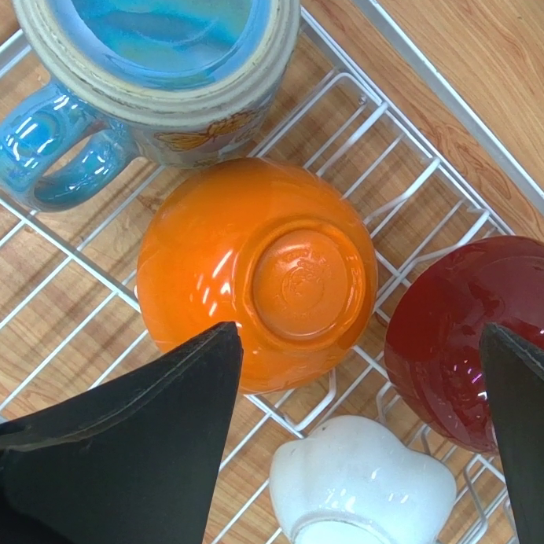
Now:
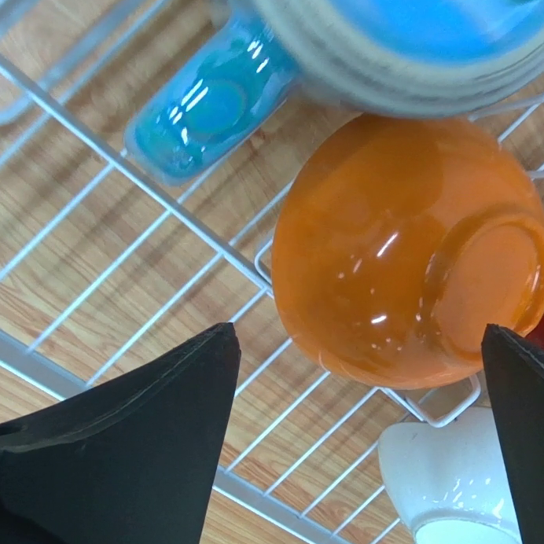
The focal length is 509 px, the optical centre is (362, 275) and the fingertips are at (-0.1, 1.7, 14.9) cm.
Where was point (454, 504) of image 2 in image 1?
[327, 504]
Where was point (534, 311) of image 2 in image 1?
[354, 305]
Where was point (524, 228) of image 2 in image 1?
[324, 233]
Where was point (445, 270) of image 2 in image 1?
[249, 263]
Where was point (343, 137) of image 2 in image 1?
[189, 183]
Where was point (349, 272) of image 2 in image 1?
[183, 277]
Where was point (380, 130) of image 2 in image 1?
[213, 174]
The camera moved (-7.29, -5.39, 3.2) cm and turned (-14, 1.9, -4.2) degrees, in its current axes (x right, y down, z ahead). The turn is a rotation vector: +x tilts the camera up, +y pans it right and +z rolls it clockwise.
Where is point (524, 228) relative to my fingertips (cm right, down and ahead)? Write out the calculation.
Same point in image 1: (324, 233)
Lens distortion: small
Corrected for the turn = (324, 233) rotated by (14, -1.9, 4.2) degrees = (313, 99)
Shift in x = 313 - 524 = -211 px
Pixels from centre = 313 - 362 = -49 px
Depth = (focal length * move right - pixels from centre * move ahead) / shift = (509 * (-7.29) - (-49) * 3.2) / (-211) = (-3710.61 - (-156.8)) / (-211) = -3553.81 / (-211) = 16.8 cm
Right of the camera = (x - centre x) * depth / focal length = (524 - 362) * 16.8 / 509 = 5.3 cm
Down from the camera = (y - centre y) * depth / focal length = (228 - 275) * 16.8 / 509 = -1.6 cm
From the fingertips = (right, down, depth) - fingertips = (5.3, -1.6, 16.8) - (-0.1, 1.7, 14.9) = (5.4, -3.3, 1.9) cm
Would closing now pinch that exact spot? no
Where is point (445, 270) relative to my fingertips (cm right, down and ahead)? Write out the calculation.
Same point in image 1: (249, 263)
Lens distortion: small
Corrected for the turn = (249, 263) rotated by (14, -1.9, 4.2) degrees = (232, 125)
Shift in x = 232 - 445 = -213 px
Pixels from centre = 232 - 362 = -130 px
Depth = (focal length * move right - pixels from centre * move ahead) / shift = (509 * (-7.29) - (-130) * 3.2) / (-213) = (-3710.61 - (-416)) / (-213) = -3294.61 / (-213) = 15.5 cm
Right of the camera = (x - centre x) * depth / focal length = (445 - 362) * 15.5 / 509 = 2.5 cm
Down from the camera = (y - centre y) * depth / focal length = (270 - 275) * 15.5 / 509 = -0.2 cm
From the fingertips = (right, down, depth) - fingertips = (2.5, -0.2, 15.5) - (-0.1, 1.7, 14.9) = (2.6, -1.9, 0.6) cm
Would closing now pinch that exact spot? no
